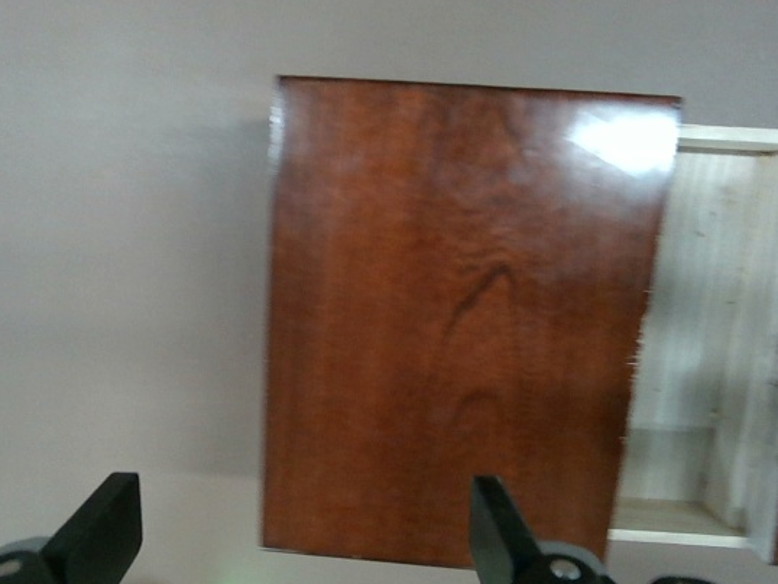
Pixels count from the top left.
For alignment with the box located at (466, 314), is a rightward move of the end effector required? Yes
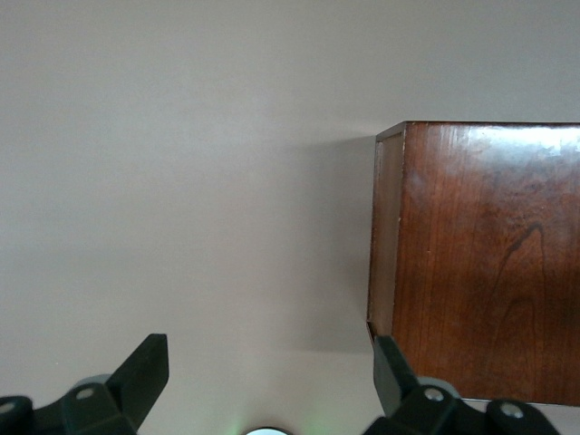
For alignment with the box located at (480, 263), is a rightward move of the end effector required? Yes
